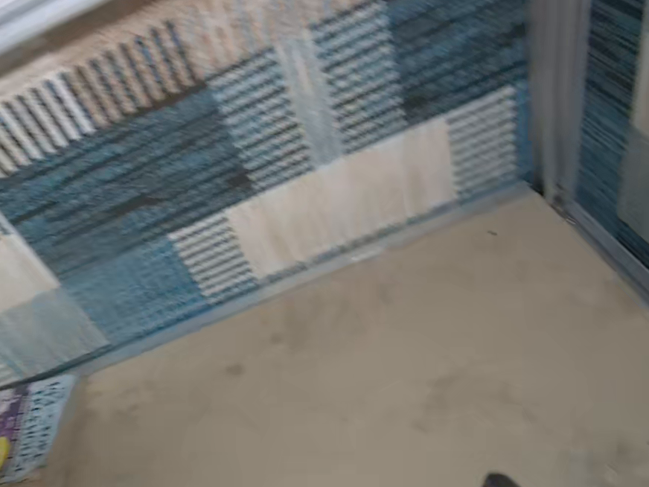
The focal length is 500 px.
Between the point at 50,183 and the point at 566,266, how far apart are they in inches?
20.22

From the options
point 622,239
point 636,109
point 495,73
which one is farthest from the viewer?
point 622,239

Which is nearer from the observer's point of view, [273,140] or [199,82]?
[199,82]

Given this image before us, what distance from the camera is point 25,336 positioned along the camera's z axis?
1.880 ft

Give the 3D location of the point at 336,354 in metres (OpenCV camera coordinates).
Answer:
(0.006, 0.105, 0.531)

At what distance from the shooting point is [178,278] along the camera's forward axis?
0.59m

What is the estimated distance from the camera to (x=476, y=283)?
549mm

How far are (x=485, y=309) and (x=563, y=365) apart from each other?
0.253ft

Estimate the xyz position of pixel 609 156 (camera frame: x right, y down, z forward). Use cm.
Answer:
(26.7, -8.1, 54.9)

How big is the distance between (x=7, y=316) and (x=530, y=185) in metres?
0.63

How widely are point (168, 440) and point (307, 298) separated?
20.7 cm

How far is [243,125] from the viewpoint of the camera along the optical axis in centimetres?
49.7

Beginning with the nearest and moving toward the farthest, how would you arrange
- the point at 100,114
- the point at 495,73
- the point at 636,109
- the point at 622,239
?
1. the point at 100,114
2. the point at 636,109
3. the point at 495,73
4. the point at 622,239

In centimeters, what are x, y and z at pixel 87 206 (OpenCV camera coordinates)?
(-25.4, -3.6, 49.7)

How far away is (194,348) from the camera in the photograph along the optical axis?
574 mm

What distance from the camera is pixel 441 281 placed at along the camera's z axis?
56.0cm

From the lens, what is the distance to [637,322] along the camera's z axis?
489 mm

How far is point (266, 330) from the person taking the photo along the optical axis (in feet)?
1.86

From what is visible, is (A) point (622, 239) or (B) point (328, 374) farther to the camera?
(A) point (622, 239)

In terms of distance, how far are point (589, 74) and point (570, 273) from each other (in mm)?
176

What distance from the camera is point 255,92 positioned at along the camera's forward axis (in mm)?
480

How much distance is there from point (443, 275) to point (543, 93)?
199 millimetres

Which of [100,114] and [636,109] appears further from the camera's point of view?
[636,109]
